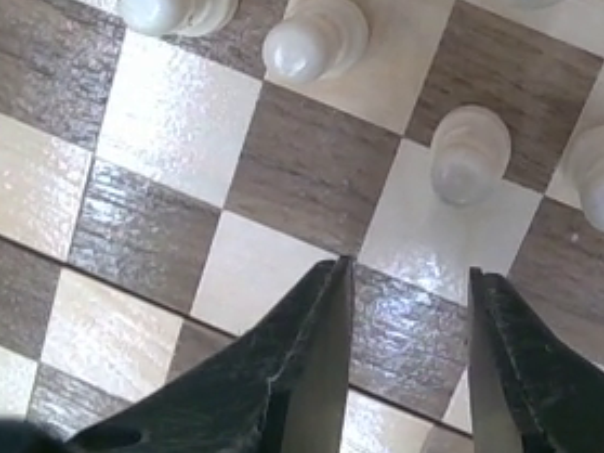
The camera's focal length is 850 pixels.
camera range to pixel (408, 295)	181mm
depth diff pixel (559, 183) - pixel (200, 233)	-26mm
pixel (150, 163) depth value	186mm
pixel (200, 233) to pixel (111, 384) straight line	47mm
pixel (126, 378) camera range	208mm
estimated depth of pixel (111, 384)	210mm
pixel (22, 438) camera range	39mm
